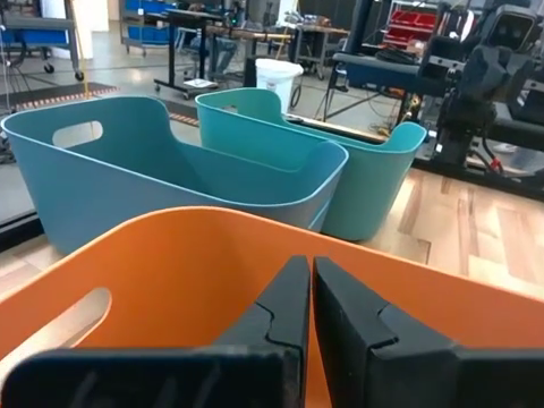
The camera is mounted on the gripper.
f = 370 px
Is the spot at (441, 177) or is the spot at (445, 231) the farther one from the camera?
spot at (441, 177)
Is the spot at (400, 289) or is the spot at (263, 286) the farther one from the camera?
spot at (263, 286)
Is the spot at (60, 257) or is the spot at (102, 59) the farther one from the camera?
spot at (102, 59)
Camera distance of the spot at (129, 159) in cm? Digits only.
44.1
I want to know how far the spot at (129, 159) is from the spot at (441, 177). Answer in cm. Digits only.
52.7
